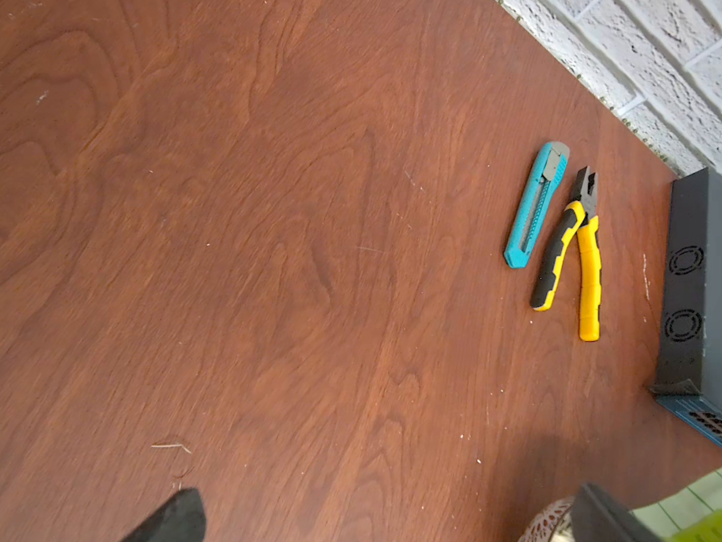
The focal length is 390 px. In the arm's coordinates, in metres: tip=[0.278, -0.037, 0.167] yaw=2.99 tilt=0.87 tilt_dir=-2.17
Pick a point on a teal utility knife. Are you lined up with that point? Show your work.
Teal utility knife: pixel (550, 166)
Going straight down, the gripper lands at: (271, 443)
Gap right in the picture ≈ 0.251 m
Gap up in the picture ≈ 0.234 m
Picture right, in the arm's axes = (cos(yaw), sin(yaw)) = (cos(2.99), sin(2.99)) = (-0.989, 0.151)
Picture up, in the arm's axes = (-sin(yaw), cos(yaw)) = (-0.151, -0.989)
Move = gap right × picture right + gap up × picture up = 0.251 × (-0.989, 0.151) + 0.234 × (-0.151, -0.989) = (-0.284, -0.194) m
New position = tip + move = (0.278, -0.037) + (-0.284, -0.194) = (-0.006, -0.231) m
Distance to move = √((-0.284)² + (-0.194)²) = 0.344 m
Lined up (within 0.02 m)? 0.344 ≥ 0.02, so no
